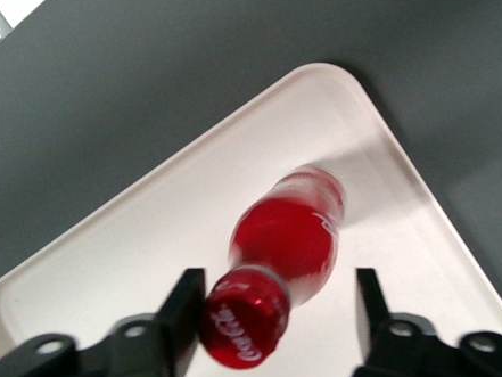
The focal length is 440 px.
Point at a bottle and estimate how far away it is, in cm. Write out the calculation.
Pixel: (282, 248)
Opposite edges: (230, 245), (319, 290)
Size in the image = sqrt((319 - 230)^2 + (290 - 245)^2) = 100 px
Real size ≈ 4.2 cm
Depth = focal length * real size / size in the image = 440 * 4.2 / 100 = 18.5 cm
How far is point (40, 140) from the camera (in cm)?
34.3
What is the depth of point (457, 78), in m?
0.292
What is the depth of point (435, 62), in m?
0.294
